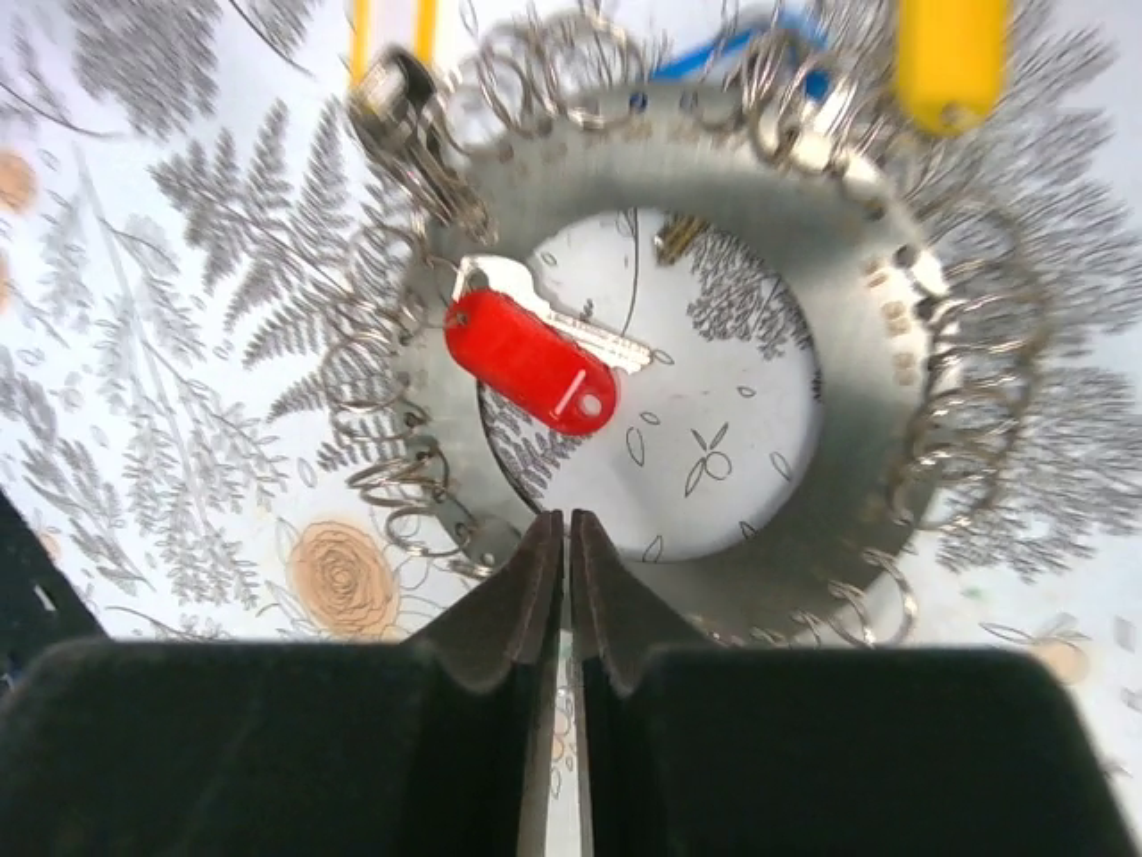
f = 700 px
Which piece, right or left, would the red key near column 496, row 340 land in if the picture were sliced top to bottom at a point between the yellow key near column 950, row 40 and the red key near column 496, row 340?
left
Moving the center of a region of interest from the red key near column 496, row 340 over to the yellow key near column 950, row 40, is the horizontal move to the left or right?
right
